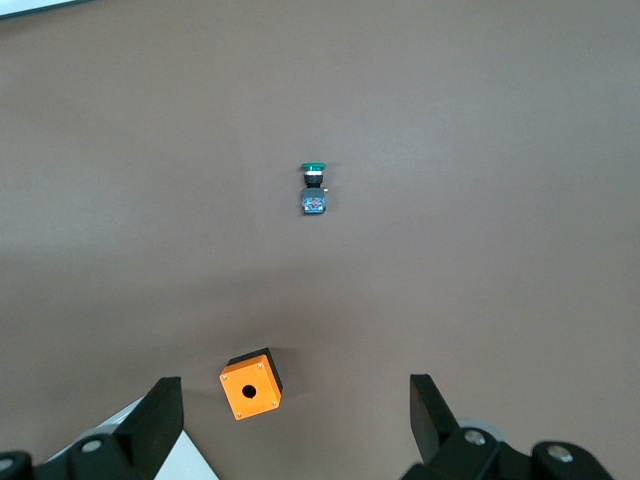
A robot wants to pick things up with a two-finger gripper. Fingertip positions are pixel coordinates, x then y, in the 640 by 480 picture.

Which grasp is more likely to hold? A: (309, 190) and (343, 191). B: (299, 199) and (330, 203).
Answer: B

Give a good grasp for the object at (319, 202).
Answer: [[297, 200], [331, 200]]

